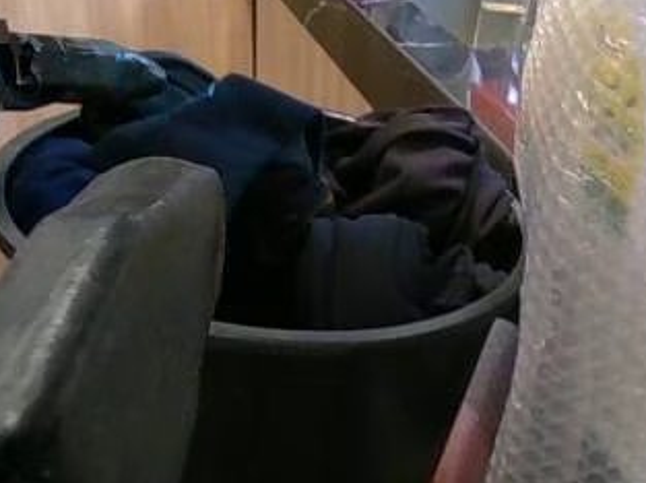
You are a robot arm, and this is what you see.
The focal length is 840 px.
What's the depth of the spot at 318,302 in this frame, in centimetres? Return JSON.
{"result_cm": 39.0}

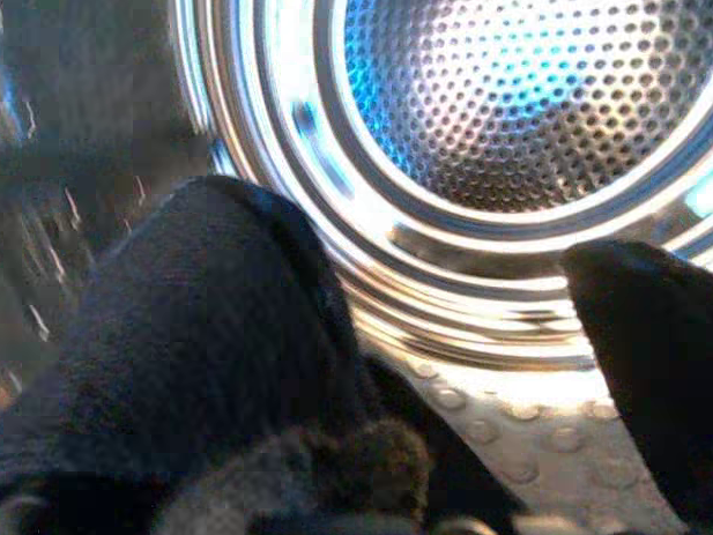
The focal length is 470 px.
What's the depth of the perforated steel drum at 517,95 in this frame, in centimetres? Return JSON.
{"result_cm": 41.1}

